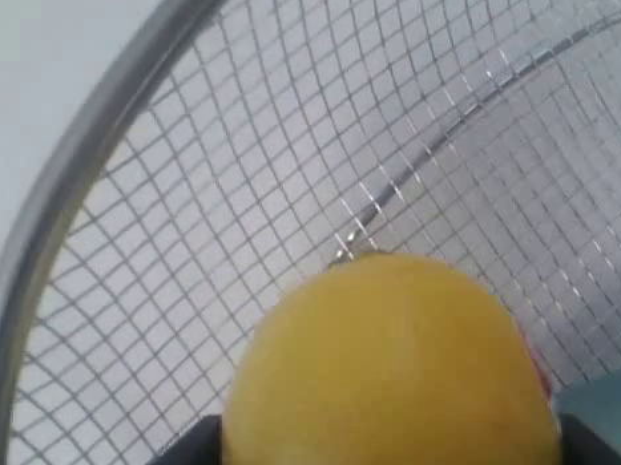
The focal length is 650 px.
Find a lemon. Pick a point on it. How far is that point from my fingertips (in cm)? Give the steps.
Where the fingertips would meet: pixel (388, 461), depth ≈ 12.0 cm
Lemon: pixel (391, 456), depth ≈ 8.8 cm
Ahead = object depth - fingertip depth = 8.8 - 12.0 = -3.2 cm
Right of the fingertips ≈ 0.0 cm
Down from the fingertips ≈ -0.9 cm
Total distance = sqrt(ahead^2 + right^2 + down^2) = sqrt((-3.2)^2 + 0.0^2 + (-0.9)^2) = 3.3 cm
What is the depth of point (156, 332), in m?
0.168
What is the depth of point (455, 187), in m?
0.173
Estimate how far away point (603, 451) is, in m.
0.099
